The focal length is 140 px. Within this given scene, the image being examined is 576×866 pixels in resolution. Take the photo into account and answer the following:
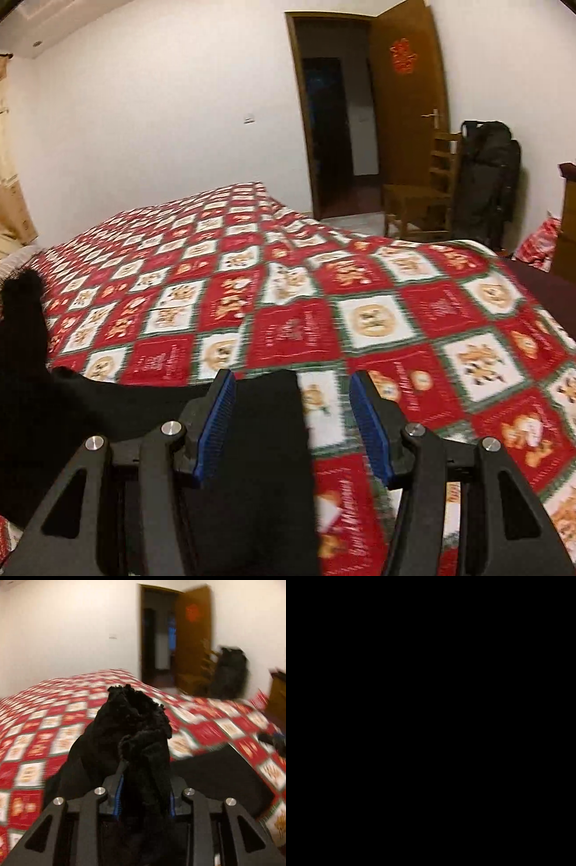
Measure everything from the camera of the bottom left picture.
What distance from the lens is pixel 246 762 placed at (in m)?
0.209

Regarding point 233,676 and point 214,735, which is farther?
point 233,676

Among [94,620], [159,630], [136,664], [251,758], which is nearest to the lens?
[251,758]

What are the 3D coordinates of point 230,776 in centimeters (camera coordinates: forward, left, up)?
(19.6, -15.2, -9.1)

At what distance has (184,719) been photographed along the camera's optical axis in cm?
39.6

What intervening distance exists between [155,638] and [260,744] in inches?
160.86

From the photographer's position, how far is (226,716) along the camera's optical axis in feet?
1.358

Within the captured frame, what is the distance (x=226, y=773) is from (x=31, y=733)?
1.862 feet

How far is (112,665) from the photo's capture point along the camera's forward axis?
2.122m

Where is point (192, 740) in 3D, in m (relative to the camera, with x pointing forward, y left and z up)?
(0.311, -0.116, -0.040)

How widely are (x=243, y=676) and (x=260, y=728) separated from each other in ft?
4.375

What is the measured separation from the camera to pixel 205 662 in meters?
1.783

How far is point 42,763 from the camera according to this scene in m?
0.270

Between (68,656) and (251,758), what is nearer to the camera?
(251,758)

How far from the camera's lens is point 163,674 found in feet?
13.187

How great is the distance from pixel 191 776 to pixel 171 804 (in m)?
0.173

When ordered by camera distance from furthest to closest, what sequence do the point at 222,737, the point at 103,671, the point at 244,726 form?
1. the point at 103,671
2. the point at 244,726
3. the point at 222,737

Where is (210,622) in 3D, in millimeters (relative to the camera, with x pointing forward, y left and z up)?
(1506, -991, 1516)

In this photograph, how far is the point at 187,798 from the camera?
0.066 meters

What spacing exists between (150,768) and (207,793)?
0.507 ft

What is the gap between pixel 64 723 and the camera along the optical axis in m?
0.430

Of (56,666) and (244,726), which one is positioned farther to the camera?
(56,666)

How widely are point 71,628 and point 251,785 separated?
2.472m
